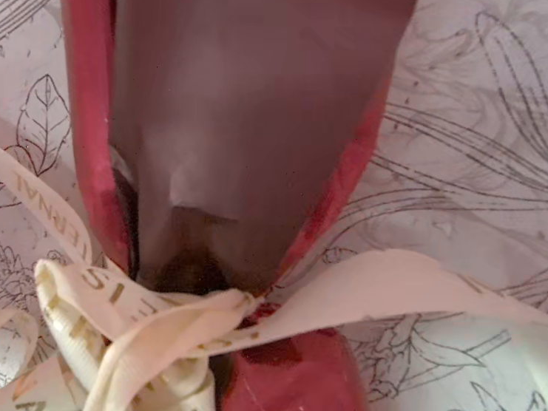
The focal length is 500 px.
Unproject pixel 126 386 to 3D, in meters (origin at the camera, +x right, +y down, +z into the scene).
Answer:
(-0.033, 0.037, 0.108)

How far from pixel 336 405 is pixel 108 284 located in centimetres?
6.3

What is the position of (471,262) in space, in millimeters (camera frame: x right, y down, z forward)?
(58, 16, 176)

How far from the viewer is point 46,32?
20.7cm

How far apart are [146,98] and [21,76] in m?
0.127

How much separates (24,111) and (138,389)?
151 millimetres

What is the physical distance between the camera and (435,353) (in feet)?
0.579

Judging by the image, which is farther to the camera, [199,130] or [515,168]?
[515,168]

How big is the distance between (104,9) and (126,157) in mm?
43

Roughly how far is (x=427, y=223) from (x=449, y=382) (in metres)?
0.046

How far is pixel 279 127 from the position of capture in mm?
118

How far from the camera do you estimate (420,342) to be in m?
0.177

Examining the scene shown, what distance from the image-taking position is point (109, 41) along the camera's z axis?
0.139m

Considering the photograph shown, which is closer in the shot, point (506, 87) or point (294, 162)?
point (294, 162)

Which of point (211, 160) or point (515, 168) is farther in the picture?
point (515, 168)

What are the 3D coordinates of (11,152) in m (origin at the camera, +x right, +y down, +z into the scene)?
(-0.120, -0.023, 0.208)

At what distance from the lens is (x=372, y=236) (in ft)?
0.592

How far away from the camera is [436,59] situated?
17.9 cm

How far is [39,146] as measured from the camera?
205 mm

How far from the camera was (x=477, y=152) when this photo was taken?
0.579 ft

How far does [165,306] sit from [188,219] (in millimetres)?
22
